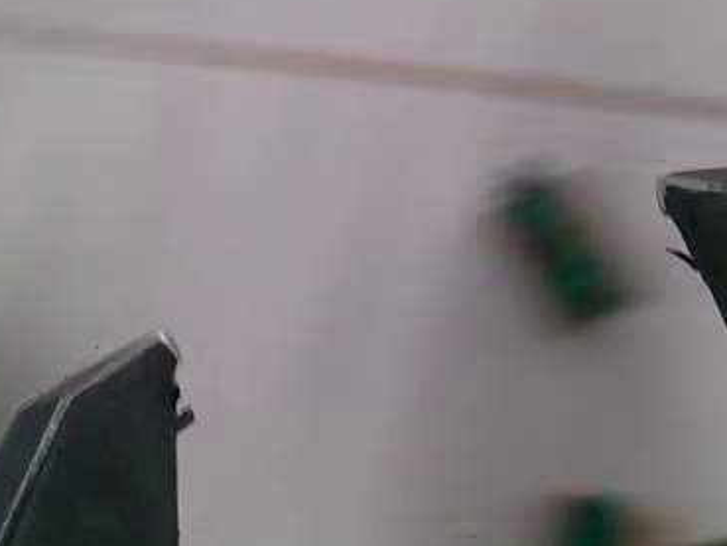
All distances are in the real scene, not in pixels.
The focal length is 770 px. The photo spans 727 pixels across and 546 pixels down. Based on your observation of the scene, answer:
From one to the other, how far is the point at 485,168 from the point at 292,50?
83 mm

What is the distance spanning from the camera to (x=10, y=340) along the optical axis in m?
0.22

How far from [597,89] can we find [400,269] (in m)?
0.09

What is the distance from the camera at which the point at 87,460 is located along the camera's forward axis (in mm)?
78

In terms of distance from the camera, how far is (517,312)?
20.2 cm

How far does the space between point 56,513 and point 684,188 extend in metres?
0.08

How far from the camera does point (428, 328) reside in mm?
204

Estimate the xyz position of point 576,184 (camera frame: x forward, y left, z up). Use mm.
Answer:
(217, -60, 25)

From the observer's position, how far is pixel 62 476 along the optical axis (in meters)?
0.07

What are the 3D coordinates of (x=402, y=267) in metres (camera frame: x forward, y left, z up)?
(0.213, -0.011, 0.002)

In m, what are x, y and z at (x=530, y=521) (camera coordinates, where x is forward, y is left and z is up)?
(0.177, -0.038, -0.057)

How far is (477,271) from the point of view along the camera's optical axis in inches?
8.23

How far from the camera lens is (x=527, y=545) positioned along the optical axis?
17.5 cm

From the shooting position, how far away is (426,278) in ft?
0.69

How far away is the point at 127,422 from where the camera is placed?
0.292ft
